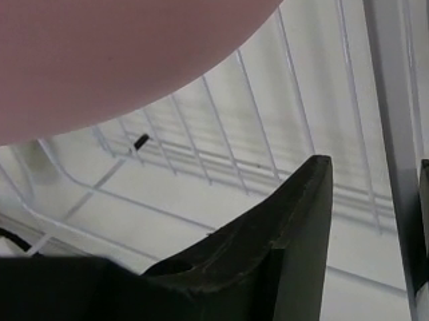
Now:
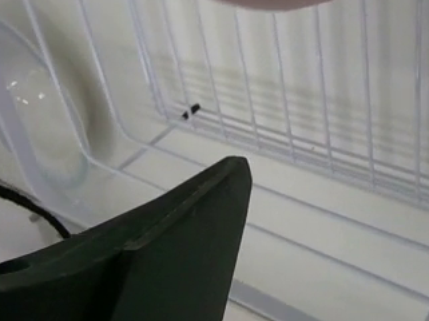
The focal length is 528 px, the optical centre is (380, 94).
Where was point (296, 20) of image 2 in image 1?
hidden
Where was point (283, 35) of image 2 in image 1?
hidden
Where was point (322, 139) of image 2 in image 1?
[267, 162]
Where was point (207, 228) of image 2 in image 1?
on the gripper
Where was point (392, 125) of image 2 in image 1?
[336, 145]
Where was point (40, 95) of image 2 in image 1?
out of view
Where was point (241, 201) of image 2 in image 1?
on the gripper
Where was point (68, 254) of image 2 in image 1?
on the gripper
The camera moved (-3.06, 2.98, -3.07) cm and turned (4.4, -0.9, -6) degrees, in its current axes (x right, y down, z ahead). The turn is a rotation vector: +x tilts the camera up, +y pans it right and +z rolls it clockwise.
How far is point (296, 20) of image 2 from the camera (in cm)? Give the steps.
In image 1: hidden, so can't triangulate
Estimated depth ≈ 32.3 cm
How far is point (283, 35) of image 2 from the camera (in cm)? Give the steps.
In image 1: hidden, so can't triangulate
Estimated depth ≈ 33.2 cm
